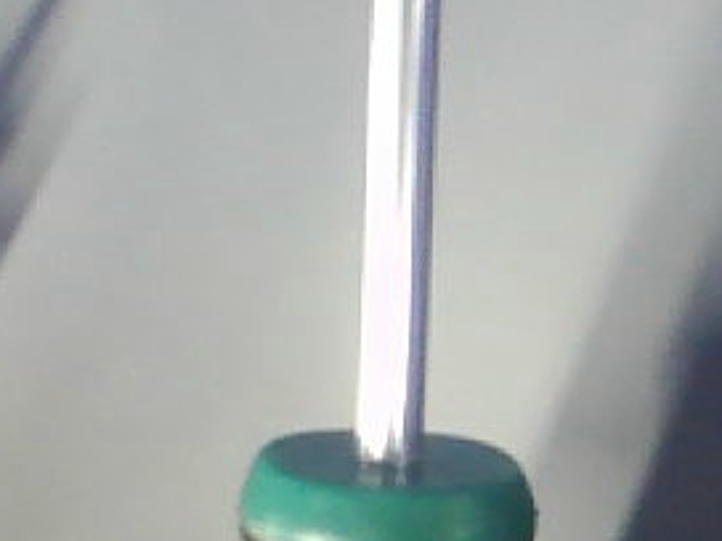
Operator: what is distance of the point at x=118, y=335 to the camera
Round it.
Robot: 23 cm
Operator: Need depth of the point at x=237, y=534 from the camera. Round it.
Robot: 20 cm
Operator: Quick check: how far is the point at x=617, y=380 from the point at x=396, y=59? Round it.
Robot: 9 cm
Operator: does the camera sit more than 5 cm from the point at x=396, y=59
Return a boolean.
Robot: True
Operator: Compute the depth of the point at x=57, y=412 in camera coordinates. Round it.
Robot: 23 cm
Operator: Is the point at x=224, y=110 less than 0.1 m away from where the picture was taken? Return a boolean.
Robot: False
